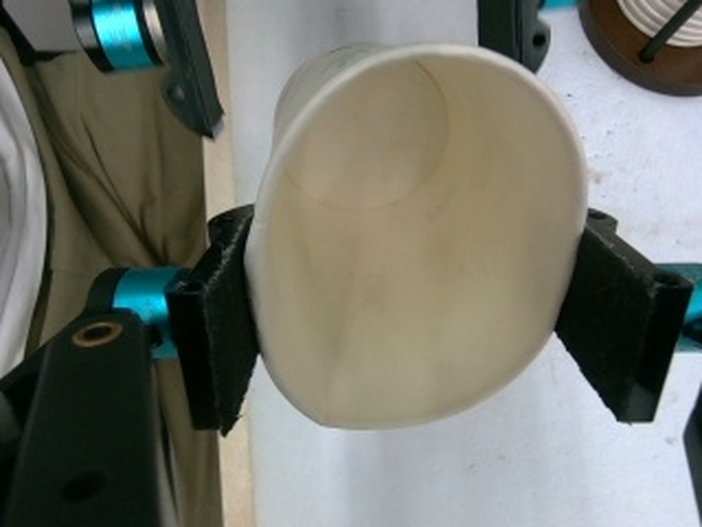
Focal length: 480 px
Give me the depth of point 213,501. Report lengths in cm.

28 centimeters

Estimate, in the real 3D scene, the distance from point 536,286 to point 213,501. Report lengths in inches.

10 inches

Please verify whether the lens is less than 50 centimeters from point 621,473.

yep

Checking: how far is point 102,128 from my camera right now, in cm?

34 centimeters

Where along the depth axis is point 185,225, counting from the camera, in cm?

36 centimeters

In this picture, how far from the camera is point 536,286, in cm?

10 centimeters

